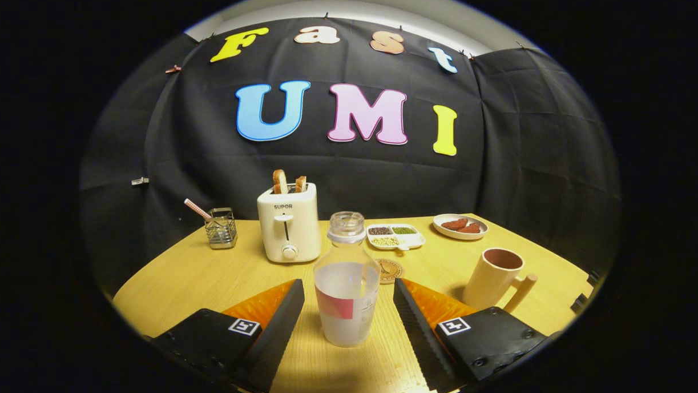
[request] Camera-to-surface at (x=471, y=285) range? Answer in centimetres. Round it. Reply in plain English.
[reply] It's about 21 cm away.
[request] Depth of the surface at (x=446, y=173) from the viewer? Answer in centimetres. Round it. Reply in plain English.
[reply] Roughly 85 cm from the viewpoint.
[request] Of the surface at (x=419, y=155) and the surface at (x=436, y=305), is the latter farther from the camera?
[reply] no
[request] How far would I have to move to get from the surface at (x=419, y=155) to the surface at (x=441, y=83) in a straight line? Answer in centimetres. Round it. Reply in plain English.
[reply] The distance is about 55 cm.
[request] Okay, how far behind the surface at (x=317, y=232) does the surface at (x=441, y=83) sit? Answer in centimetres. Round it. Reply in plain English.
[reply] It's 38 cm deeper.
